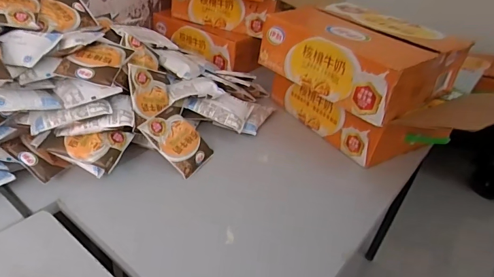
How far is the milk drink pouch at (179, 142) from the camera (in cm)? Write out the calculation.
Edge pixels: (146, 120), (194, 171)
Real size ~ 13.3 cm
Apparent size = sqrt((194 - 146)**2 + (171 - 120)**2) = 70 px
Focal length ~ 380 px
Depth = focal length * real size / apparent size = 380 * 13.3 / 70 = 72.2 cm
